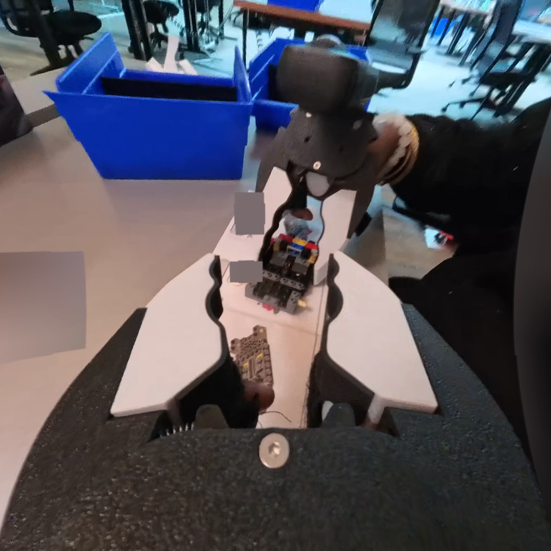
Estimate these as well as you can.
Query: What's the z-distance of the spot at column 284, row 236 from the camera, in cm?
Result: about 28.5 cm
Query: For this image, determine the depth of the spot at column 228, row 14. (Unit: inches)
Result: about 164.2 in
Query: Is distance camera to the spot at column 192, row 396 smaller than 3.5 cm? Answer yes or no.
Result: no
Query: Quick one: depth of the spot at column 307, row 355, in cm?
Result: about 21.0 cm
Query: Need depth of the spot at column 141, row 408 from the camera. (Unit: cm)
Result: about 6.2 cm
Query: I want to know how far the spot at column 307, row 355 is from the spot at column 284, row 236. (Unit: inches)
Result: about 5.2 in
